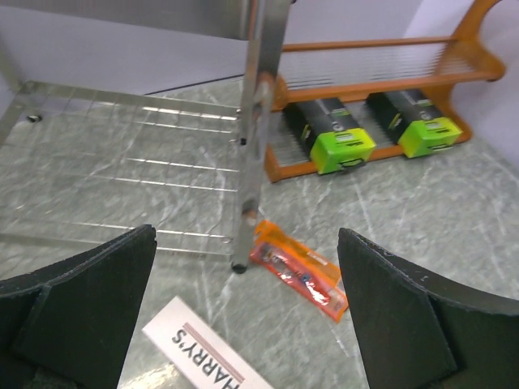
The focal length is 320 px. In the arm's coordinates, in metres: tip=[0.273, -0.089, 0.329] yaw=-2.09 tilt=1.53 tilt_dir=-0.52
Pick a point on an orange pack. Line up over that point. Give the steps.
Orange pack: pixel (296, 263)
Going straight down, the gripper lands at: (220, 353)
Error right in the picture ≈ 0.101 m
Error up in the picture ≈ 0.128 m
Picture right, in the arm's axes = (cos(yaw), sin(yaw)) = (cos(-2.09), sin(-2.09)) = (-0.496, -0.868)
Picture up, in the arm's axes = (-sin(yaw), cos(yaw)) = (0.868, -0.496)
Move = error right · picture right + error up · picture up = 0.101 · (-0.496, -0.868) + 0.128 · (0.868, -0.496) = (0.061, -0.151) m
Goal = tip + move = (0.273, -0.089) + (0.061, -0.151) = (0.334, -0.240) m
Distance to move = √(0.061² + (-0.151)²) = 0.163 m
Lined up already (within 0.02 m)? 0.163 ≥ 0.02, so no
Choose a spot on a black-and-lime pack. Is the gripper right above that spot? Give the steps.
Black-and-lime pack: pixel (334, 141)
Going straight down, the gripper lands at: (220, 353)
Error right in the picture ≈ 0.167 m
Error up in the picture ≈ 0.335 m
Picture right, in the arm's axes = (cos(yaw), sin(yaw)) = (cos(-2.09), sin(-2.09)) = (-0.496, -0.868)
Picture up, in the arm's axes = (-sin(yaw), cos(yaw)) = (0.868, -0.496)
Move = error right · picture right + error up · picture up = 0.167 · (-0.496, -0.868) + 0.335 · (0.868, -0.496) = (0.208, -0.311) m
Goal = tip + move = (0.273, -0.089) + (0.208, -0.311) = (0.481, -0.400) m
Distance to move = √(0.208² + (-0.311)²) = 0.374 m
Lined up (within 0.02 m)? 0.374 ≥ 0.02, so no
